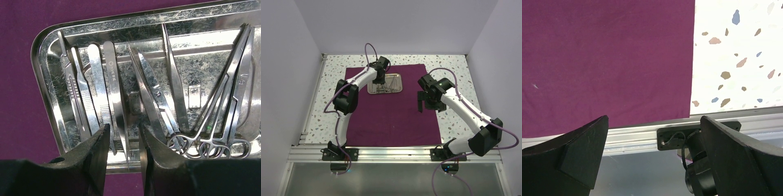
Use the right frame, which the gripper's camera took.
the arm bases at (701,163) distance from lens:
11 inches.
greater camera distance (the spot at (589,118), the spot at (640,149)):
The spot at (640,149).
z offset the spot at (630,184) from the spot at (754,92):
6 inches.
the aluminium rail at (632,136) range from camera:
15 inches.
lens-to-spot at (545,114) distance:
12 inches.
the spot at (679,37) observed depth:
10 inches.
